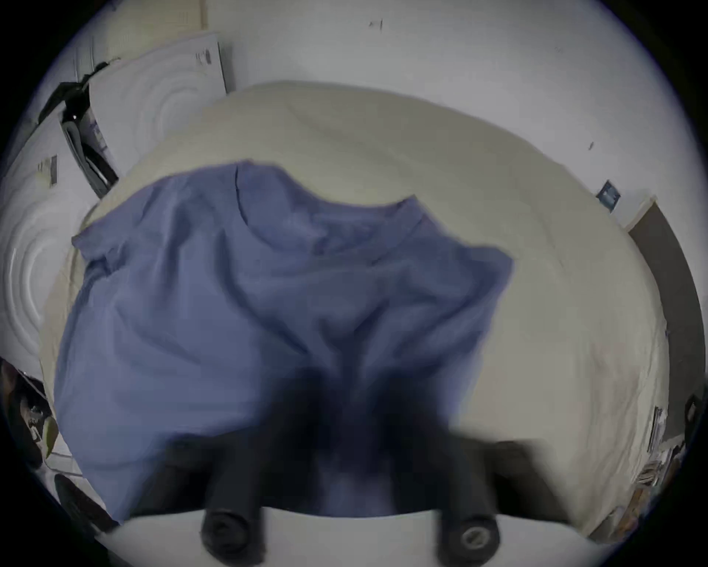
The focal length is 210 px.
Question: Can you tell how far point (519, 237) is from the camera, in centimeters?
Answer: 18

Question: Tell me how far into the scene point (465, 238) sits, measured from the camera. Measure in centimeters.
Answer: 17

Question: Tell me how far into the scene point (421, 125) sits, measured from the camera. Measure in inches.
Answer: 12

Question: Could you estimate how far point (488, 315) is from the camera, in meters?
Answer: 0.13

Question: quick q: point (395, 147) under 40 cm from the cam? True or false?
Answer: True.

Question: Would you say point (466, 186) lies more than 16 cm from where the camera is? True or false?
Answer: True.

